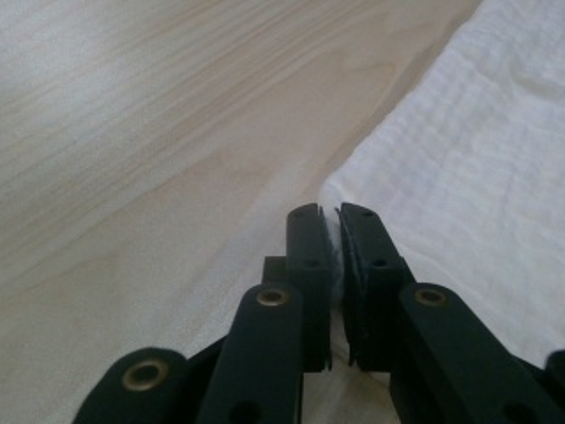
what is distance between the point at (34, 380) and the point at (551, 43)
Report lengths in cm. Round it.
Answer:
About 24 cm.
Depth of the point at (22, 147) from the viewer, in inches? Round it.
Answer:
About 5 in.
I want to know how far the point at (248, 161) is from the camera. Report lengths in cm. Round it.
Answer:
About 13 cm.
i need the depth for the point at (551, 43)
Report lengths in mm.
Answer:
About 177 mm.
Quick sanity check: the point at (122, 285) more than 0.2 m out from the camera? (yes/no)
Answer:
No.
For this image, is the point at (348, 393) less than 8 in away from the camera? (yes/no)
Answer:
Yes.
